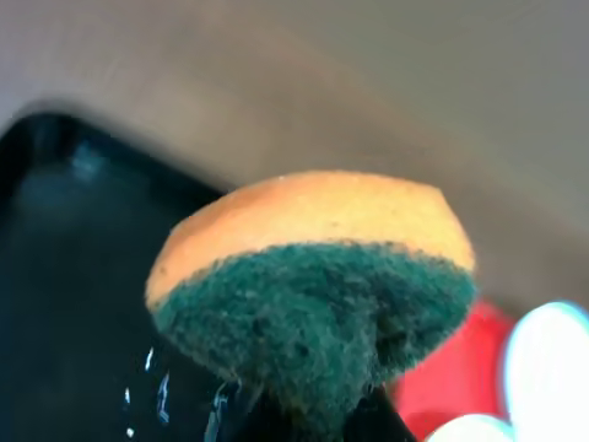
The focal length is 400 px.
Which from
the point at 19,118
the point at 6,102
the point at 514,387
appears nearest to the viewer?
the point at 19,118

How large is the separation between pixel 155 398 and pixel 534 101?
1.519 feet

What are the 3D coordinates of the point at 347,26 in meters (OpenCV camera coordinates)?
(0.056, -0.203, 0.411)

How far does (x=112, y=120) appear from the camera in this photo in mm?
306

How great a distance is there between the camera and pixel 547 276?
50.7 centimetres

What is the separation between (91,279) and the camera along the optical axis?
256 millimetres

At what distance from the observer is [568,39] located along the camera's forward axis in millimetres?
360

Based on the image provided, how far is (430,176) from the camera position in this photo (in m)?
0.466

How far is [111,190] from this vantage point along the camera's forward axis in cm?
28.3

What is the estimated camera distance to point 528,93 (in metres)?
0.417

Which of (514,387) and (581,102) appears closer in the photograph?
(514,387)

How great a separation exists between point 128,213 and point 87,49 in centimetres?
14.0

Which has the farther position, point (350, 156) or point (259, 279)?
point (350, 156)

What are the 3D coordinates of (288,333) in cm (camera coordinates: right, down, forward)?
(-0.1, 1.9, 6.9)

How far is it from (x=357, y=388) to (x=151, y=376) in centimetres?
21.8

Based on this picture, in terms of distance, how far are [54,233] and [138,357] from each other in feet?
0.302

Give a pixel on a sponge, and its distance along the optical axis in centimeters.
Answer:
[315,276], 6.6 centimeters

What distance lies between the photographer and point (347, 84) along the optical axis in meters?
0.459
